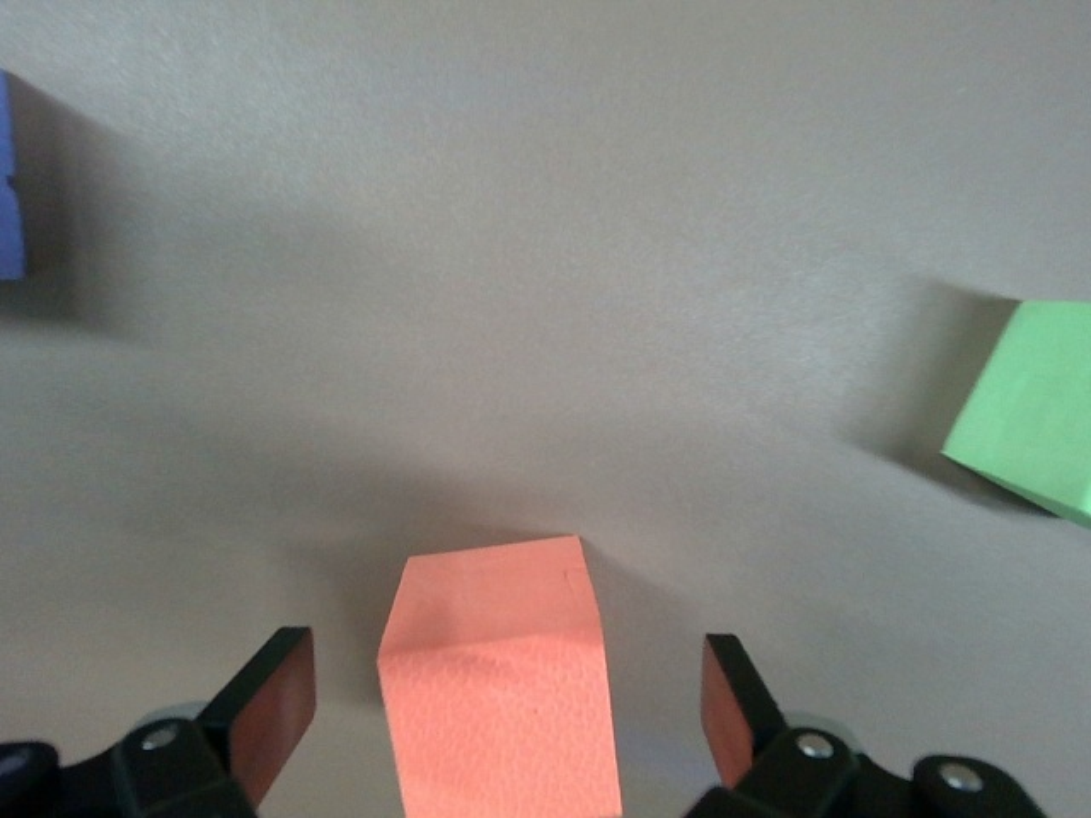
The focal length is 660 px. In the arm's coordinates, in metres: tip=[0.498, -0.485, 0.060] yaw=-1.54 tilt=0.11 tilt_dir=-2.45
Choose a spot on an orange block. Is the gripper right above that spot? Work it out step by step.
Orange block: at (490, 651)
Where the gripper would land: (509, 659)
Offset right in the image ~ -0.005 m
Offset up in the image ~ 0.002 m
Image right, in the arm's axes = (cos(yaw), sin(yaw)) = (cos(-1.54), sin(-1.54)) = (0.031, -1.000)
Image up, in the arm's axes = (-sin(yaw), cos(yaw)) = (1.000, 0.031)
Move = offset right * image right + offset up * image up = -0.005 * (0.031, -1.000) + 0.002 * (1.000, 0.031) = (0.002, 0.005) m
Goal = tip + move = (0.498, -0.485) + (0.002, 0.005) = (0.500, -0.480) m
Length of the move = sqrt(0.002**2 + 0.005**2) = 0.005 m
Lined up (within 0.02 m)? 0.005 < 0.02, so yes
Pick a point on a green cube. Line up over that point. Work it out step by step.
Green cube: at (1020, 433)
Where the gripper would land: (509, 659)
Offset right in the image ~ 0.158 m
Offset up in the image ~ 0.046 m
Image right, in the arm's axes = (cos(yaw), sin(yaw)) = (cos(-1.54), sin(-1.54)) = (0.031, -1.000)
Image up, in the arm's axes = (-sin(yaw), cos(yaw)) = (1.000, 0.031)
Move = offset right * image right + offset up * image up = 0.158 * (0.031, -1.000) + 0.046 * (1.000, 0.031) = (0.051, -0.157) m
Goal = tip + move = (0.498, -0.485) + (0.051, -0.157) = (0.549, -0.642) m
Length of the move = sqrt(0.051**2 + (-0.157)**2) = 0.165 m
Lined up already (within 0.02 m)? 0.165 >= 0.02, so no
